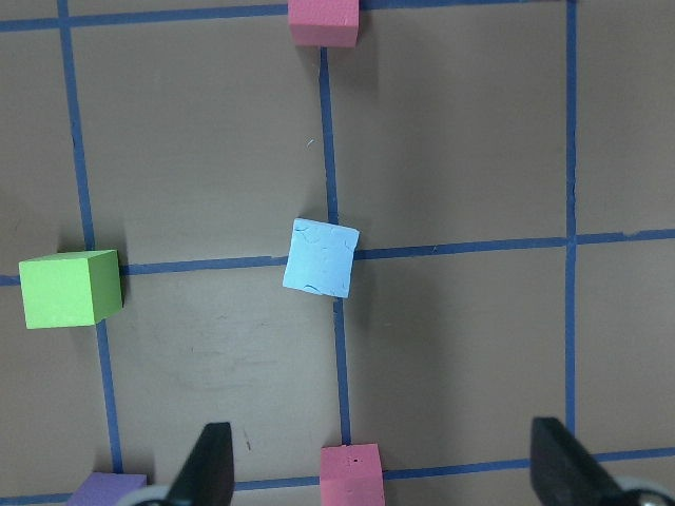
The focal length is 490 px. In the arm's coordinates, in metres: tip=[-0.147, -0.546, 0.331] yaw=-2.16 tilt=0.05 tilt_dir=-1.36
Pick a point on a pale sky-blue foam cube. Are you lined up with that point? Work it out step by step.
Pale sky-blue foam cube: at (322, 247)
Spot straight below the gripper: (345, 296)
Gap right in the picture: about -0.020 m
Gap up in the picture: about 0.044 m
Picture right, in the arm's axes = (cos(yaw), sin(yaw)) = (cos(-2.16), sin(-2.16)) = (-0.556, -0.831)
Picture up, in the arm's axes = (-sin(yaw), cos(yaw)) = (0.831, -0.556)
Move = gap right * picture right + gap up * picture up = -0.020 * (-0.556, -0.831) + 0.044 * (0.831, -0.556) = (0.048, -0.008) m
Target = tip + move = (-0.147, -0.546) + (0.048, -0.008) = (-0.099, -0.554) m
Distance to move = sqrt(0.048^2 + (-0.008)^2) = 0.049 m
Lined up (within 0.02 m)? 0.049 >= 0.02, so no
